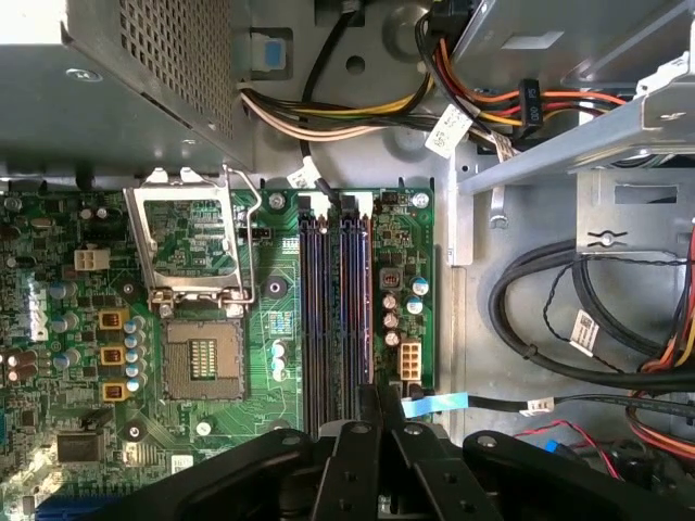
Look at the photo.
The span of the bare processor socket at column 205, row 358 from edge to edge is 4.0 centimeters.
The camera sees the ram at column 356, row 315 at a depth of 21.2 centimeters.
